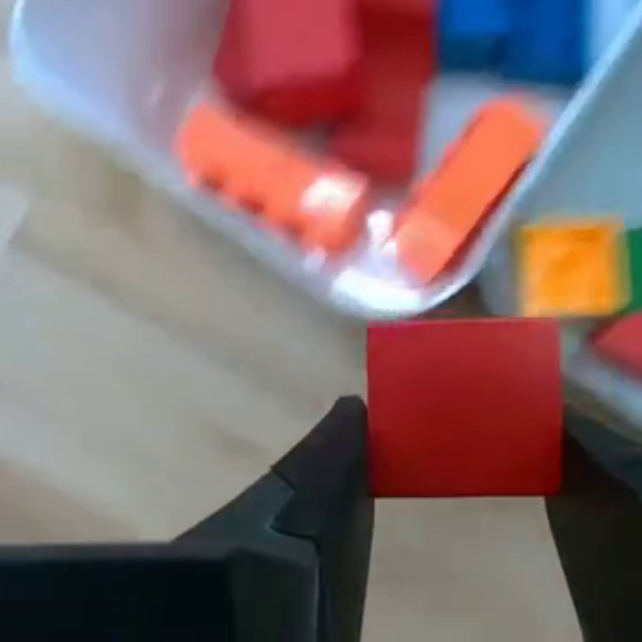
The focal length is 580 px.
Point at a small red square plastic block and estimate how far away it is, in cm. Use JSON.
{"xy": [464, 380], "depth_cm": 8.9}
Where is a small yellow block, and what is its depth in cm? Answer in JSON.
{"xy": [571, 252], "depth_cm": 20.2}
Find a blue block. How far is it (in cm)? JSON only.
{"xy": [473, 38], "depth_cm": 19.7}
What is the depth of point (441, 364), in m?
0.09
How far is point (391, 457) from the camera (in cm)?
8.9
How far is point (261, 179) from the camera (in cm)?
19.0
